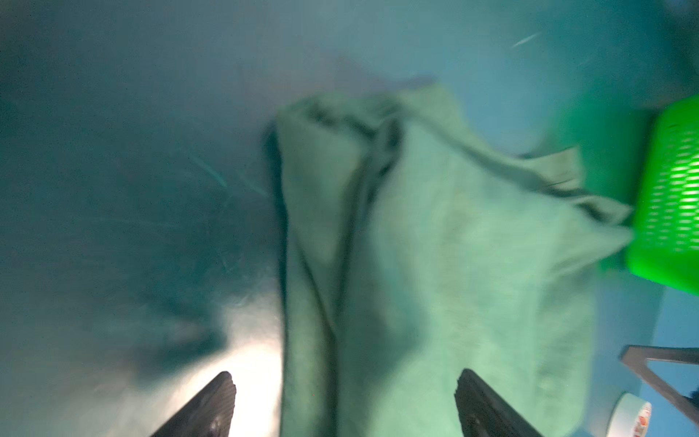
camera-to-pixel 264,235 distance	10.4 cm.
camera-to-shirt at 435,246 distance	12.7 cm.
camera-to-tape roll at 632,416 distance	37.1 cm.
